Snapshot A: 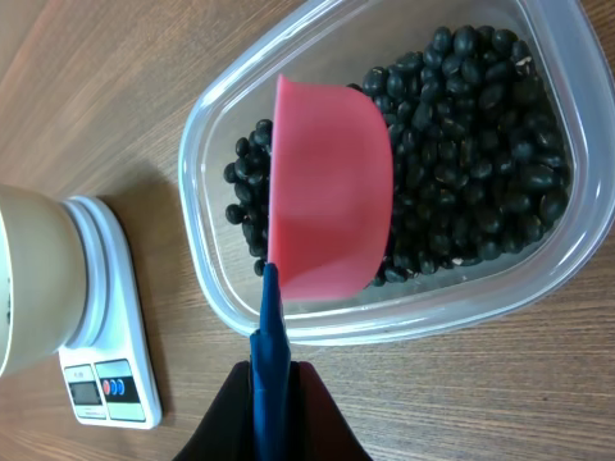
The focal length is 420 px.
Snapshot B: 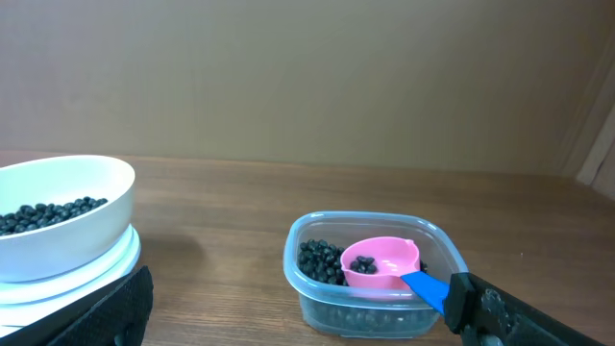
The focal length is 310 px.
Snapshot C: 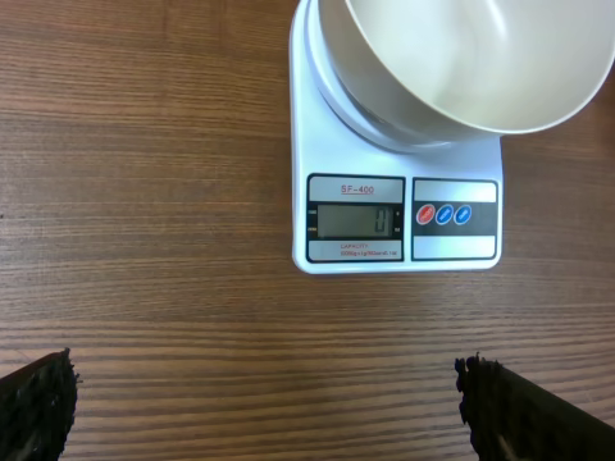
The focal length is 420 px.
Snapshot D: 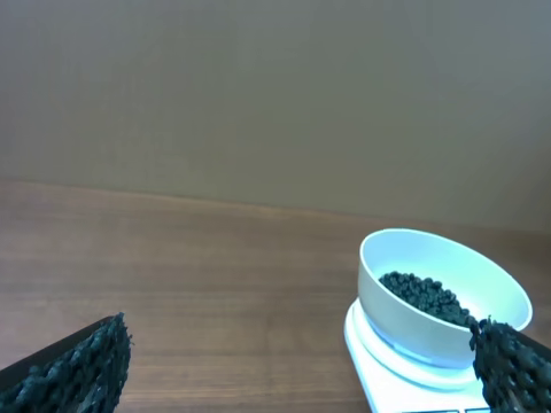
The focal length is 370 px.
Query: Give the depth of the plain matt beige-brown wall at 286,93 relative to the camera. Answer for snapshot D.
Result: approximately 58.1 cm
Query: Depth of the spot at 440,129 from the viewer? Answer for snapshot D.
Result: approximately 63.3 cm
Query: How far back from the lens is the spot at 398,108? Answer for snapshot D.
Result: approximately 61.0 cm
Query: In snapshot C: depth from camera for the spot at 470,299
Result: approximately 31.1 cm
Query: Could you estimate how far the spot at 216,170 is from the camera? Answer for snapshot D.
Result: approximately 62.5 cm
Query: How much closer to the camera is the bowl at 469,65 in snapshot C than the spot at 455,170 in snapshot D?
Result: 39.2 cm
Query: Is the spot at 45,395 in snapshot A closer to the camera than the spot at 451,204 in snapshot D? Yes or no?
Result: yes
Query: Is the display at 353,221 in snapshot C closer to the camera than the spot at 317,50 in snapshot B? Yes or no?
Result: yes
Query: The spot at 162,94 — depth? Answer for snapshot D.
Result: approximately 56.4 cm
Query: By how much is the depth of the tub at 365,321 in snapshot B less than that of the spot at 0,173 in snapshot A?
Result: 32.2 cm
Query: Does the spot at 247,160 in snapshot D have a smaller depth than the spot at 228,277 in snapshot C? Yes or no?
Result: no
